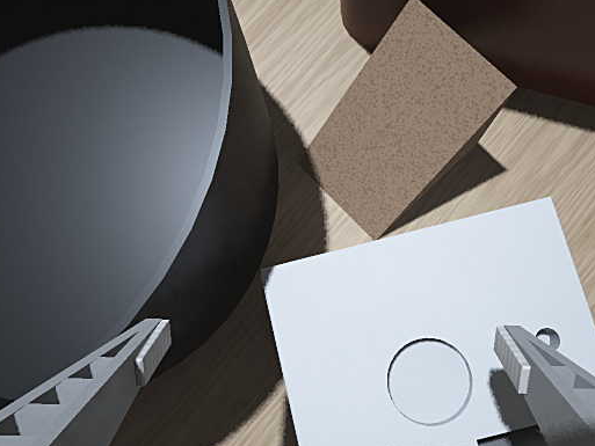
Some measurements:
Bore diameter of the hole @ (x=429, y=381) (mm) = 25 mm
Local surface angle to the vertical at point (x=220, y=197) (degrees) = 0 deg
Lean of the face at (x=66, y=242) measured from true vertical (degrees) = 90 deg
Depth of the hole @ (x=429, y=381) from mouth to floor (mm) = 4 mm
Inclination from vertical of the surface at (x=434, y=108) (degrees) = 50 deg
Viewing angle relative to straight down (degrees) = 13 deg
